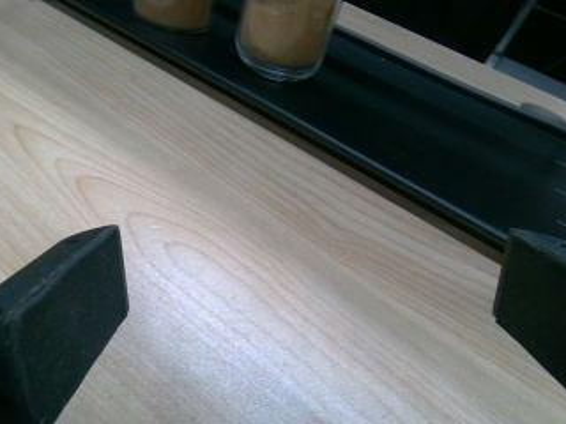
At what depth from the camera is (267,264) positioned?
153 millimetres

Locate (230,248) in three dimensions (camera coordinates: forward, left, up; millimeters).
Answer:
(154, 21, -14)

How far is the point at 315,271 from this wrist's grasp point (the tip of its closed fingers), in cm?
4.8

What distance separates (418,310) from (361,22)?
42.0cm

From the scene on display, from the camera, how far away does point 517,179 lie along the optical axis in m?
0.244

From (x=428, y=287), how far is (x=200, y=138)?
135 mm

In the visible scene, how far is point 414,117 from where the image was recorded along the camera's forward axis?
0.898 feet

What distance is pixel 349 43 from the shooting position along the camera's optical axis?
0.363 m

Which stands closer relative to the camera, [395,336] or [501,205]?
[395,336]

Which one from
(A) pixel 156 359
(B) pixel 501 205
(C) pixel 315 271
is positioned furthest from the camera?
(B) pixel 501 205

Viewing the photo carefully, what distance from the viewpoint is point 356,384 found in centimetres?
12.4

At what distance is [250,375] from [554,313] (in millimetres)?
81

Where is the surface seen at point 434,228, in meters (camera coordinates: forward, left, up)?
(0.199, -0.078, -0.009)

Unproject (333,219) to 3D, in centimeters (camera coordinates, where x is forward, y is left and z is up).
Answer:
(18.4, -2.4, -0.4)

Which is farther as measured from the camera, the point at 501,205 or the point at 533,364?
the point at 501,205

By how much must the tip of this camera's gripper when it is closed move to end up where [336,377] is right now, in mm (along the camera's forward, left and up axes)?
(12, -11, -47)

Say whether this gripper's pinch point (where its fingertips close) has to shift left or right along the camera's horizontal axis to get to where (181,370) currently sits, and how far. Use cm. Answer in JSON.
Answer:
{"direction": "left", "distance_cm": 3.7}

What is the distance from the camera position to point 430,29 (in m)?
1.766

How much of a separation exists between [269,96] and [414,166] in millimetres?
97

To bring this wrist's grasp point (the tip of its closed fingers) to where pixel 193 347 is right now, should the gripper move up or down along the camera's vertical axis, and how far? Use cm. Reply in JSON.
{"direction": "down", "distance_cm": 3.5}

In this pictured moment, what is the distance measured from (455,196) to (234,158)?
12.1cm

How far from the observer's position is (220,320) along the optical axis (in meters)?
0.128

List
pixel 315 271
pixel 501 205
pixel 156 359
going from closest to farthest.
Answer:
pixel 156 359, pixel 315 271, pixel 501 205

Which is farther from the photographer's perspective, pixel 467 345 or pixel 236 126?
pixel 236 126

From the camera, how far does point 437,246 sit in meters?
0.190

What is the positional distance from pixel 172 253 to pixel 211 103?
4.96 inches

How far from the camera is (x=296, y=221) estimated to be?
0.579 feet
